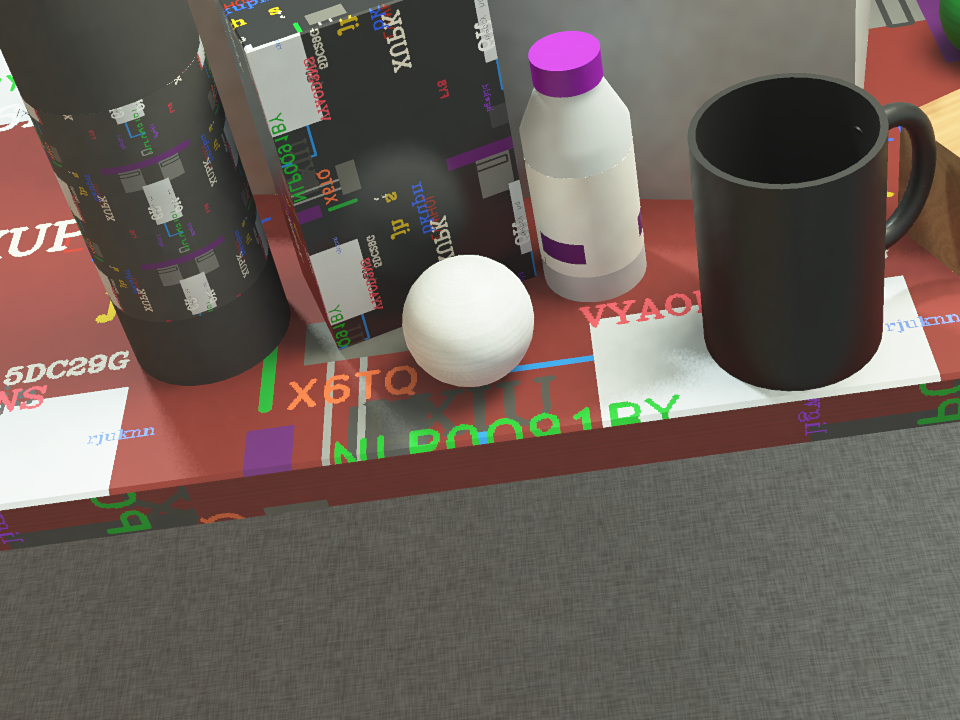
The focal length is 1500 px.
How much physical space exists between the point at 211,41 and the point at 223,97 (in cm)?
3.3

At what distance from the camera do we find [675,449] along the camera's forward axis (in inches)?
25.20

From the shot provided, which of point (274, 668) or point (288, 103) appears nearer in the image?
point (288, 103)

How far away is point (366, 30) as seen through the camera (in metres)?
0.593

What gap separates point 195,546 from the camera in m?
1.758

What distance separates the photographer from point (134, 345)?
688mm

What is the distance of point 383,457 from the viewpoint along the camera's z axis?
0.638 metres

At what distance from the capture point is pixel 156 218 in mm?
622

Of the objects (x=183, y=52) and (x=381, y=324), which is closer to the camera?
(x=183, y=52)

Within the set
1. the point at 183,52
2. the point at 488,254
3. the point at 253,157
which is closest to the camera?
the point at 183,52

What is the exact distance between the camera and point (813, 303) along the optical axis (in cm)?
59.1

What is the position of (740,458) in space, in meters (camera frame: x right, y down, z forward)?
(0.299, 0.113, 1.719)

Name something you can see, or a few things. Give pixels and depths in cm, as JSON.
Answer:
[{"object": "bottle", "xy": [581, 172], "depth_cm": 63.5}, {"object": "ball", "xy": [468, 321], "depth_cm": 61.8}]

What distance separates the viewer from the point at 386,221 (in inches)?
25.71

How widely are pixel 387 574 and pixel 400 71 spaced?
3.709 ft

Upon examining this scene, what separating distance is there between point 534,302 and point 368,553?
1056 millimetres

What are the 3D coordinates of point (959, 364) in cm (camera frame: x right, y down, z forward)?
(19.8, 0.2, 62.0)

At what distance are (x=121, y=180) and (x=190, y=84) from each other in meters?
0.048
